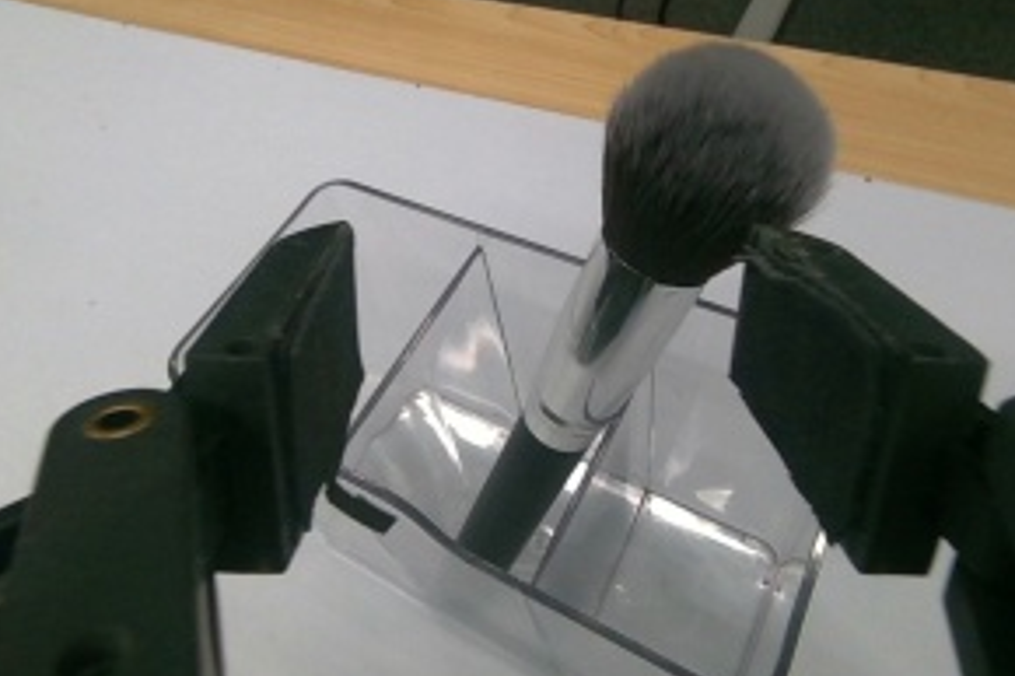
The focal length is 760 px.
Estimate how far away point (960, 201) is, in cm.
27.7
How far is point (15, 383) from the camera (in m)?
0.289
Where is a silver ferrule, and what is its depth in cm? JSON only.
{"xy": [621, 316], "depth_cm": 13.5}
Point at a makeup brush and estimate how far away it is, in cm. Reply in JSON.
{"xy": [719, 145], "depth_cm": 10.8}
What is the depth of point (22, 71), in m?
0.422
